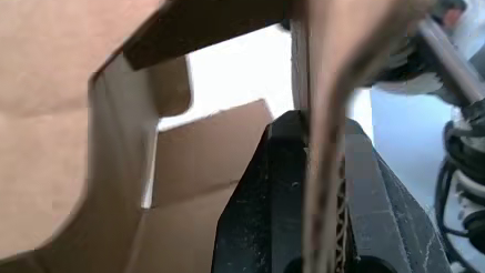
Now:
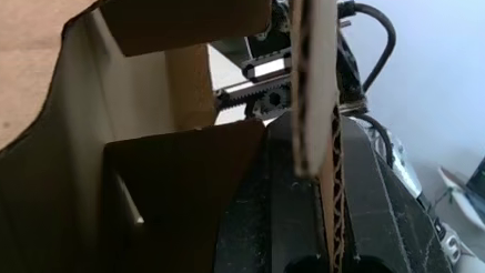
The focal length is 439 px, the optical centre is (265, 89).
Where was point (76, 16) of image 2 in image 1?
on the gripper
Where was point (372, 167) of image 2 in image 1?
on the gripper
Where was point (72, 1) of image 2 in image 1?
on the gripper
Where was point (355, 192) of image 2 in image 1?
on the gripper
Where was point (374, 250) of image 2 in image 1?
on the gripper
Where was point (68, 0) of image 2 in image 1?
on the gripper
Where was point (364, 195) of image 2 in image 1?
on the gripper
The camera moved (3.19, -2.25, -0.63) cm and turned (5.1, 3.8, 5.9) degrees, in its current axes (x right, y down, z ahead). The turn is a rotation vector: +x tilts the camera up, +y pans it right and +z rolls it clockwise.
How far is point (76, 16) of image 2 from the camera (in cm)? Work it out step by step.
Same point in image 1: it moves with the camera, so can't triangulate
Estimated depth ≈ 5.5 cm
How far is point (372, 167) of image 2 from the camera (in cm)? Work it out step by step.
Same point in image 1: it moves with the camera, so can't triangulate
Estimated depth ≈ 7.2 cm
